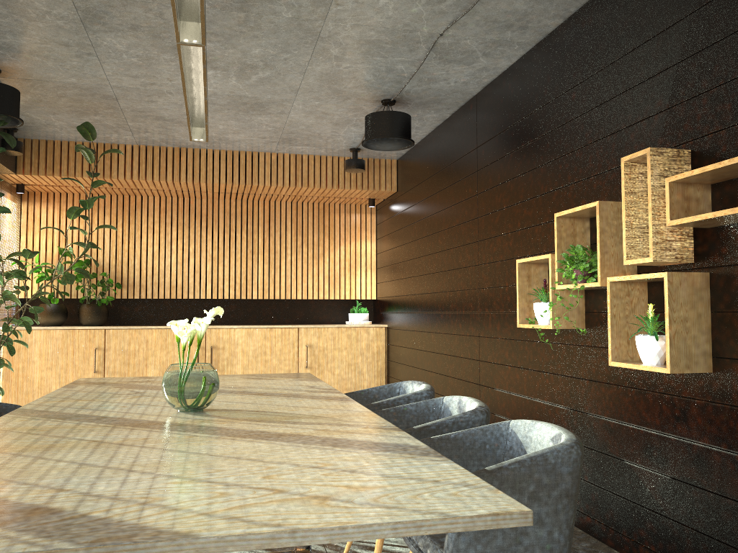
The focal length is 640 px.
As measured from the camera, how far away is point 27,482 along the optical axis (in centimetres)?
192

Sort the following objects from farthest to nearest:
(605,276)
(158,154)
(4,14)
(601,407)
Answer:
(158,154) > (4,14) > (601,407) > (605,276)

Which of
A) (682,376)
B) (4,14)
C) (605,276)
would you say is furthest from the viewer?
(4,14)

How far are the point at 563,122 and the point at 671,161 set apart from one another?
1349 mm

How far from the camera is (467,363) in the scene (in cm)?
614

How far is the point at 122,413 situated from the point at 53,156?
18.0 ft

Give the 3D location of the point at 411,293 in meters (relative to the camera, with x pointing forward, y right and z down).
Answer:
(7.88, 0.53, 0.21)

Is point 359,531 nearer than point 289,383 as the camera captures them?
Yes

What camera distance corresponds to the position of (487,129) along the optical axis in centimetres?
575

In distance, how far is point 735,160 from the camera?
270 centimetres

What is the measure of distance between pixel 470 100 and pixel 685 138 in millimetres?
3061

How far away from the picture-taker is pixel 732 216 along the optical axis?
2782 mm

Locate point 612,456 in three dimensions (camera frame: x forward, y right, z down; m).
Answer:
(3.91, 1.49, 1.10)

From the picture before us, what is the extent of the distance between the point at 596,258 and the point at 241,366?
572cm

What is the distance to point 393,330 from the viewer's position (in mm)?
8681

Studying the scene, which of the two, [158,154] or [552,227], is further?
[158,154]

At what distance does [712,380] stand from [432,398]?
174cm

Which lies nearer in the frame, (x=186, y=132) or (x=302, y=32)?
(x=302, y=32)

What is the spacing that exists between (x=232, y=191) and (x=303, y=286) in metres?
1.72

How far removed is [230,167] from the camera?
806 centimetres

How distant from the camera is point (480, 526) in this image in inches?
63.2

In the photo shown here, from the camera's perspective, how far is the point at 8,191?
314 inches

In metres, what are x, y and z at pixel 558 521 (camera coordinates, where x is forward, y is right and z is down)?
(2.49, 0.74, 0.96)
